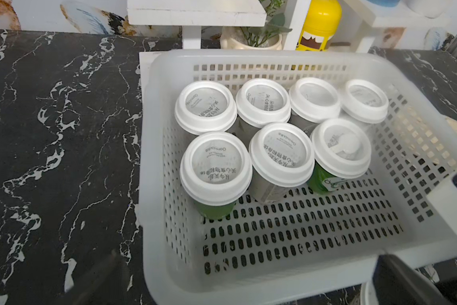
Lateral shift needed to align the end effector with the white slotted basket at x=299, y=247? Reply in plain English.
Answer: The sideways correction needed to align the end effector with the white slotted basket at x=299, y=247 is 52 millimeters to the right.
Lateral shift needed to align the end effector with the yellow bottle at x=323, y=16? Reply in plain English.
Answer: The sideways correction needed to align the end effector with the yellow bottle at x=323, y=16 is 111 millimeters to the right.
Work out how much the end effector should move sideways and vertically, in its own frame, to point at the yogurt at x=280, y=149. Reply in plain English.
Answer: To center the yogurt at x=280, y=149 on the tool axis, the gripper moves 30 millimeters to the right and 71 millimeters down.
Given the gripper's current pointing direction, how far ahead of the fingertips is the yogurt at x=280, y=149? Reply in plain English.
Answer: The forward offset of the yogurt at x=280, y=149 from the gripper's fingertips along the tool axis is 182 millimeters.
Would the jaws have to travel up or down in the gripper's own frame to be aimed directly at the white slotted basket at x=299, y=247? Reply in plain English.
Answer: In gripper coordinates, the vertical direction toward the white slotted basket at x=299, y=247 is down.
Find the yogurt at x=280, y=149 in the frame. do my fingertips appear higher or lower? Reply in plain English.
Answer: In the frame, the fingertips appear lower than the yogurt at x=280, y=149.
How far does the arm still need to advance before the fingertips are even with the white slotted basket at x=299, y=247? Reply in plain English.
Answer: Measured along the approach axis, the fingertips are short of the white slotted basket at x=299, y=247 by 143 millimeters.
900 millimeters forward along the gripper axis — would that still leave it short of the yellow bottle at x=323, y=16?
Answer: No.
